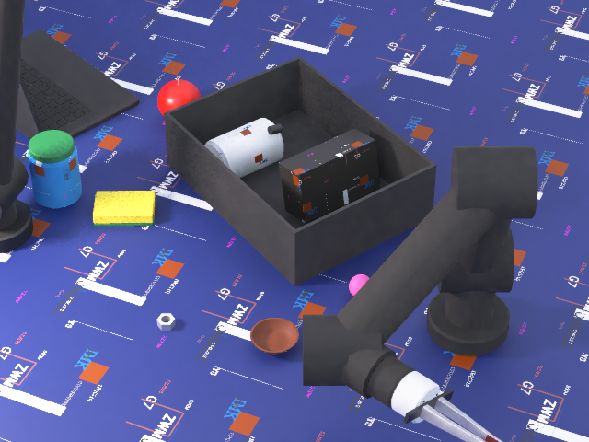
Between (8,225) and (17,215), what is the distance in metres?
0.030

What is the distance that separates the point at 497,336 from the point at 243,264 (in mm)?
458

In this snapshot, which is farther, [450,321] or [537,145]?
[537,145]

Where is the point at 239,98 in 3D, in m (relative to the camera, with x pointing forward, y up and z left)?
(2.771, 0.225, 0.101)

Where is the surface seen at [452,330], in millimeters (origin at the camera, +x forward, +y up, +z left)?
(2391, -174, -252)

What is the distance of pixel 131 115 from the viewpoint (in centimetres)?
287.5

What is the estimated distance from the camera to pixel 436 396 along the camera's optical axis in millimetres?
2086

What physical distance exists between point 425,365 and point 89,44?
3.580ft

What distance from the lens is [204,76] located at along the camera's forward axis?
116.92 inches

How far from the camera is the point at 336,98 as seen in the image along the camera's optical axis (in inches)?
108.30

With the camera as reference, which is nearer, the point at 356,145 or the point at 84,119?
the point at 356,145

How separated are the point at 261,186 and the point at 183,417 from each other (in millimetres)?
560

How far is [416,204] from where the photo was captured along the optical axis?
8.526 feet

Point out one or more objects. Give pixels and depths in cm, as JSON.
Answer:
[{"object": "sponge", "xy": [124, 208], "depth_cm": 263.0}, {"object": "box", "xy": [329, 175], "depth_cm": 260.6}]

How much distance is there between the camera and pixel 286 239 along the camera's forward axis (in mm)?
2473

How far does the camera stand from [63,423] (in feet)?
7.518

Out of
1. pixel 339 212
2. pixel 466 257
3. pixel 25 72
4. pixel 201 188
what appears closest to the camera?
pixel 466 257

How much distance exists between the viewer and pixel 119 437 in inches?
89.34
